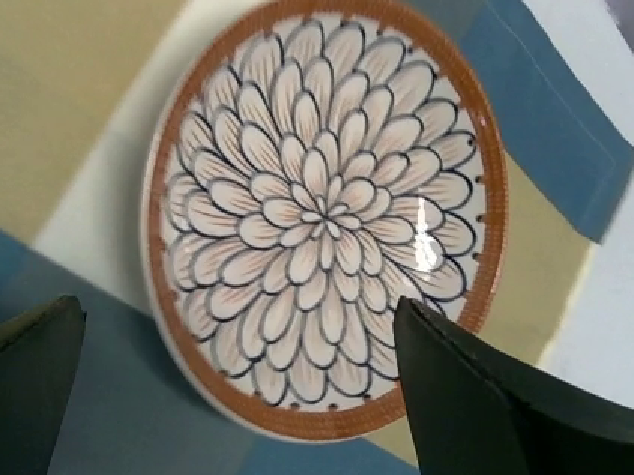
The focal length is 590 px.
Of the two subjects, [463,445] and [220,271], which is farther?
[220,271]

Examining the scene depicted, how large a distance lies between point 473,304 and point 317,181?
11.2cm

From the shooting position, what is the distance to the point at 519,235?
15.53 inches

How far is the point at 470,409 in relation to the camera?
100 millimetres

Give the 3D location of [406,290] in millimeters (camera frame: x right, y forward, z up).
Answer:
(49, 335, -30)

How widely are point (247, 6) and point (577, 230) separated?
0.289 meters

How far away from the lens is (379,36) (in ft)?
0.950

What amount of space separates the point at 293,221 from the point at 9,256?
0.431 ft

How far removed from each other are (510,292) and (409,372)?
0.274 meters

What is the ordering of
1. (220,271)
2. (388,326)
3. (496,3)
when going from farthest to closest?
1. (496,3)
2. (388,326)
3. (220,271)

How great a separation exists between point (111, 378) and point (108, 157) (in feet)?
0.307

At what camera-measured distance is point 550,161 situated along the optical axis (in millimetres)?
408

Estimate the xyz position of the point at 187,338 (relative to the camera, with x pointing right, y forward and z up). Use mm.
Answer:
(-54, 238, -42)

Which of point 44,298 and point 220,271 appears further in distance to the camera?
point 220,271

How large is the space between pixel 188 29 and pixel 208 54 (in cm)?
3.4

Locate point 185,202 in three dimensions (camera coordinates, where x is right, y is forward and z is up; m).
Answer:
(-0.057, 0.249, 0.015)

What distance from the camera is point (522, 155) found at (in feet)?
1.281

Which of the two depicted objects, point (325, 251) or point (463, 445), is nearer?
point (463, 445)

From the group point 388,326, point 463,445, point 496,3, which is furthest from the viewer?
point 496,3

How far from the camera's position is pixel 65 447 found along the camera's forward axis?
0.234 m

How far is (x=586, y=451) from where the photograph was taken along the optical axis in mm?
66

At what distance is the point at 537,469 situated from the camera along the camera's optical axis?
7.7 cm

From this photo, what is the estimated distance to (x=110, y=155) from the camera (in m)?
0.236
